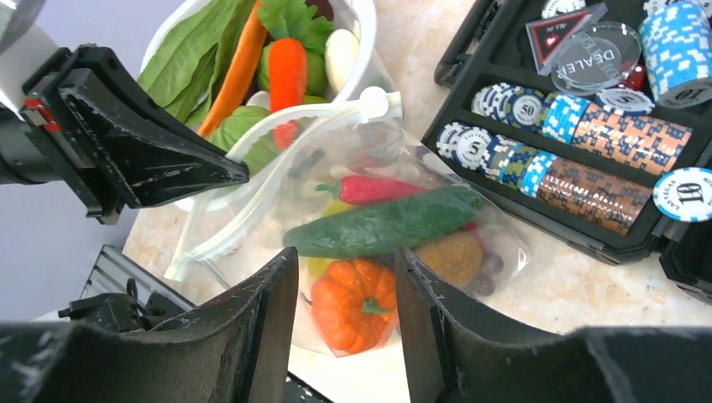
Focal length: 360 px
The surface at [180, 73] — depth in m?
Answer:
0.443m.
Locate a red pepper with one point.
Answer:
[369, 189]
